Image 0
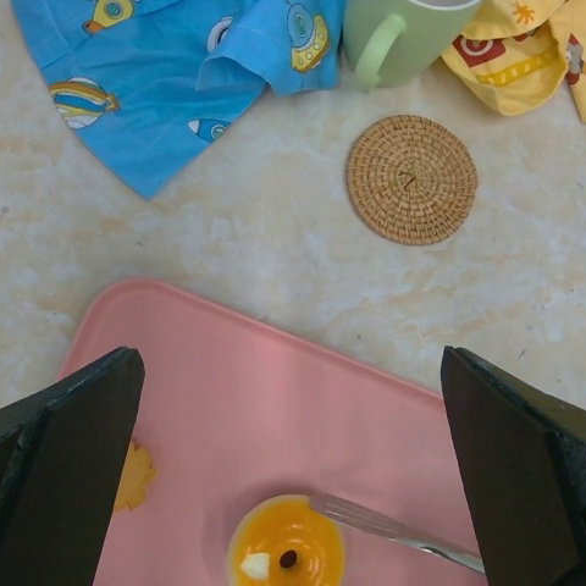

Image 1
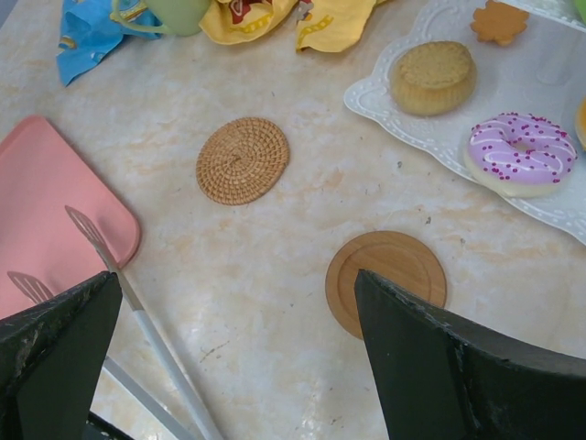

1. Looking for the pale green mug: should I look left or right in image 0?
right
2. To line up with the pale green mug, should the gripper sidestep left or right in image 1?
left
